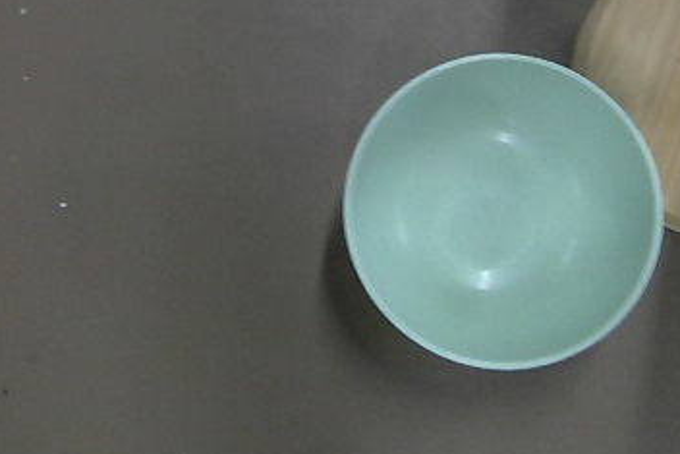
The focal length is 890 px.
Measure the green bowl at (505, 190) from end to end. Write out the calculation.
Real span: about 13.4 cm
Opposite edges: (344, 211), (661, 211)
Apparent span = 661 - 344 = 317 px
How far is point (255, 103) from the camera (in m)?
0.45
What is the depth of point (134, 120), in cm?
44.6
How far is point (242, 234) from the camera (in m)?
0.44
